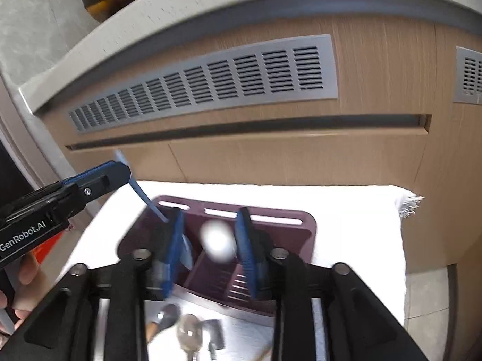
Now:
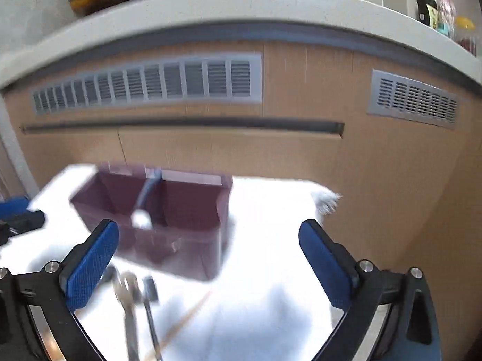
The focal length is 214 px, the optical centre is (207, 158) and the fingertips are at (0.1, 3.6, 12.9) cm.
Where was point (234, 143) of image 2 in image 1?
[307, 148]
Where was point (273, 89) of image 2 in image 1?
[350, 78]
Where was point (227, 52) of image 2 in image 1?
[286, 37]
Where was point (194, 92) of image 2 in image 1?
[252, 91]
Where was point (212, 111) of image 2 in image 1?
[278, 112]
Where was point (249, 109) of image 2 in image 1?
[323, 106]
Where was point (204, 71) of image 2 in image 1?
[260, 64]
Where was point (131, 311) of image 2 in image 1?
[194, 356]
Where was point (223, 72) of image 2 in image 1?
[286, 63]
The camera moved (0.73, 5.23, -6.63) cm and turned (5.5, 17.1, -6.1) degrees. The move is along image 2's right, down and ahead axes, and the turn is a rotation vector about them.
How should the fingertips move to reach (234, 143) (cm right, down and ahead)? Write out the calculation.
Same point in image 1: (307, 148)
Lens distortion: small
Without the rotation = (307, 148) rotated by (-5.5, -17.1, 6.1) degrees = (236, 175)
Shift in y = 175 - 143 = 32 px
Pixels from centre = 175 - 158 = 17 px
Depth = (focal length · move down - pixels from centre · move ahead) / shift = (214 · 5.23 - 17 · (-6.63)) / 32 = (1119.22 - (-112.71)) / 32 = 1231.93 / 32 = 38.5 cm
Right of the camera ≈ 4.7 cm
Down from the camera ≈ -2.6 cm
Offset = (right, down, depth) - fingertips = (4.7, -2.6, 38.5) - (0.1, 3.6, 12.9) = (4.6, -6.2, 25.6) cm
Between the fingers? no
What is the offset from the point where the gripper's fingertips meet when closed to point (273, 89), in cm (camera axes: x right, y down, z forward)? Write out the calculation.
Same point in image 1: (350, 78)
Lens distortion: too large to triangulate
Depth ≈ 31.6 cm
Right of the camera ≈ 10.5 cm
Down from the camera ≈ -11.0 cm
Offset = (right, down, depth) - fingertips = (10.5, -11.0, 31.6) - (0.1, 3.6, 12.9) = (10.4, -14.6, 18.7) cm
Between the fingers? no
